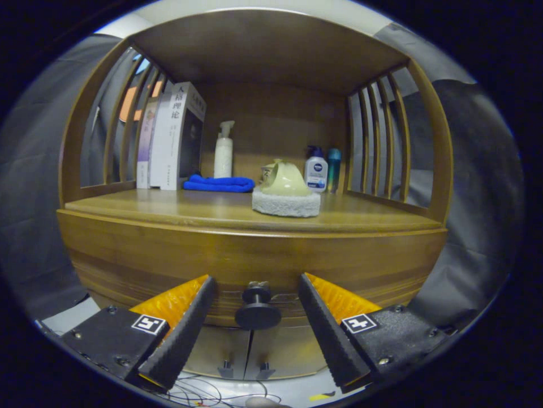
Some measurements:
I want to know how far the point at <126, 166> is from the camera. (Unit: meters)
0.270 meters
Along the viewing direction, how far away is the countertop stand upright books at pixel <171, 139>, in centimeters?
29.0 centimeters
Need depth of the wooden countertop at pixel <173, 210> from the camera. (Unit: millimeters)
156 millimeters
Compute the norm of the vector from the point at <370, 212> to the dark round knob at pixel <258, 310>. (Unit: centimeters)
19.7 centimeters
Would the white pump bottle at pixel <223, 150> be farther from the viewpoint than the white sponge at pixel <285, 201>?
Yep
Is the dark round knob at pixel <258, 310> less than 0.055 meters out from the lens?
Nope
